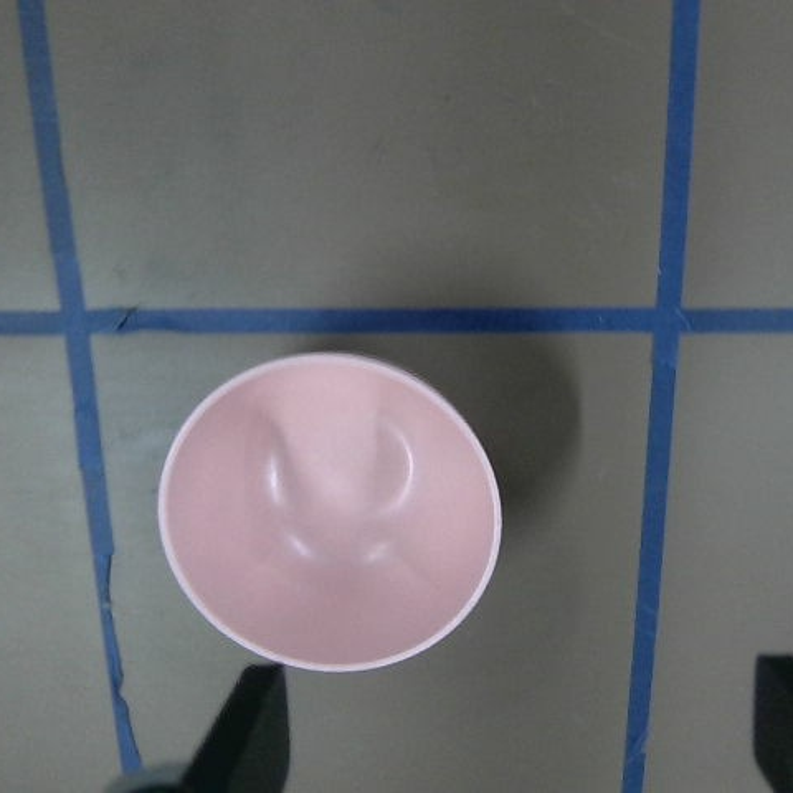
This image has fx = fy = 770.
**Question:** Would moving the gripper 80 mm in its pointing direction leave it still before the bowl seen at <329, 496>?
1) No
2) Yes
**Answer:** 2

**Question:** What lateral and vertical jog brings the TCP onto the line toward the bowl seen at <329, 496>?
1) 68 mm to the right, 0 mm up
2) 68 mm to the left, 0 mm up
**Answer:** 2

